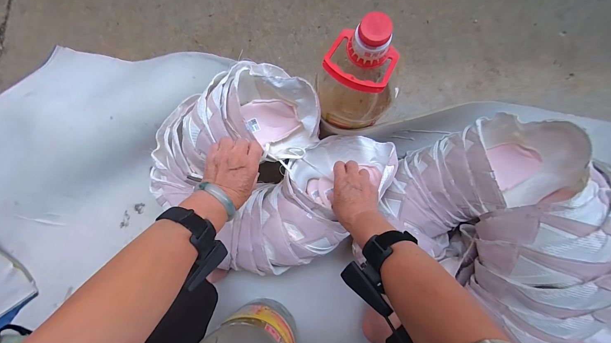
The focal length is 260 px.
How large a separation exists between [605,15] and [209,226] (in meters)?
1.192

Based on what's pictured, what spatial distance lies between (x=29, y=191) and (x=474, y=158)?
3.151 feet

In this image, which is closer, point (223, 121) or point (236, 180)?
point (236, 180)

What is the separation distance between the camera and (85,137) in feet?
1.899

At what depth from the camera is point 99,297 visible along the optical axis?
0.210 m

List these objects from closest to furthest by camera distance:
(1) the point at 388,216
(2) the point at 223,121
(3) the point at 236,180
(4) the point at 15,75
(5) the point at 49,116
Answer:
1. (3) the point at 236,180
2. (2) the point at 223,121
3. (1) the point at 388,216
4. (5) the point at 49,116
5. (4) the point at 15,75

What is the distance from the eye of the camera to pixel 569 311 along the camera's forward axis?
346 millimetres

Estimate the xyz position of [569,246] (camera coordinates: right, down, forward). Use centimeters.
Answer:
(34.2, 9.7, 34.5)

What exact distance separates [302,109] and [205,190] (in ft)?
0.756

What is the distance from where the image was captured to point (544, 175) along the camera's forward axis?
0.480 m

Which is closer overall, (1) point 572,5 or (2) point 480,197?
(2) point 480,197

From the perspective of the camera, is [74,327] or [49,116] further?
[49,116]

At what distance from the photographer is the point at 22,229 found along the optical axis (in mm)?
620

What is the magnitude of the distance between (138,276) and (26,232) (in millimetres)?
652

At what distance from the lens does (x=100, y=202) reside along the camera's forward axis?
63.2 cm

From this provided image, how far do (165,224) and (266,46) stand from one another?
58.5 centimetres

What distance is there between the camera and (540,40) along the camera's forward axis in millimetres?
730

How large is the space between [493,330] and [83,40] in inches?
40.33

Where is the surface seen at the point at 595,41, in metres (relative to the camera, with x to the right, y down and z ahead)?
(0.804, -0.361, 0.741)

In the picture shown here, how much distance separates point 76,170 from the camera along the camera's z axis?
599mm

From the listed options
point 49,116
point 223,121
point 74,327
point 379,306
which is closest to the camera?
point 74,327

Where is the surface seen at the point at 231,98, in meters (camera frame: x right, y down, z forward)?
(-0.128, -0.127, 0.455)

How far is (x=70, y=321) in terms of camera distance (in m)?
0.194
